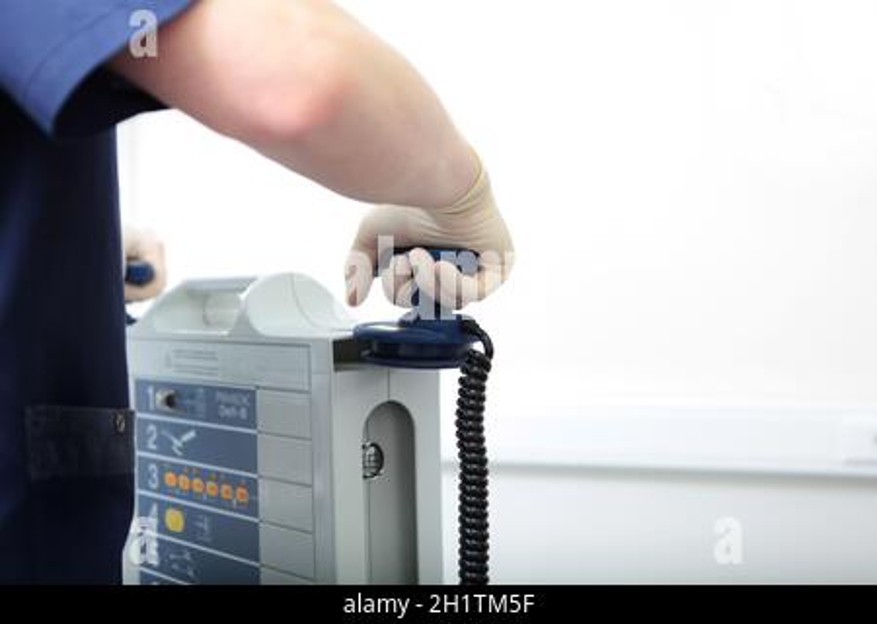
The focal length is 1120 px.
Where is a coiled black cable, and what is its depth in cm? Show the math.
Position in the image: (474, 459)
Edge pixels: (472, 320), (472, 584)
Span in the image = 584 − 320 = 264 px
True span ≈ 18.3 cm
Distance from the camera = focal length × true span / span in the image = 1120 × 18.3 / 264 = 77.6 cm
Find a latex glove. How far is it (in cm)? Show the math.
Position in the image: (433, 233)
Edge pixels: (345, 268), (509, 234)
Span in the image = √((509 − 345)² + (268 − 234)²) = 167 px
True span ≈ 11.4 cm
Distance from the camera = focal length × true span / span in the image = 1120 × 11.4 / 167 = 76.5 cm
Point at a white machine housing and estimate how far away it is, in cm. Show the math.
Position in the image: (277, 443)
Edge pixels: (133, 326), (441, 580)
Span in the image = √((441 − 133)² + (580 − 326)²) = 399 px
True span ≈ 29.7 cm
Distance from the camera = focal length × true span / span in the image = 1120 × 29.7 / 399 = 83.4 cm
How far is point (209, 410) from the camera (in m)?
0.857
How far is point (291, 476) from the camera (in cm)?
79.9
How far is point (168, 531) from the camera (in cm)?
89.4
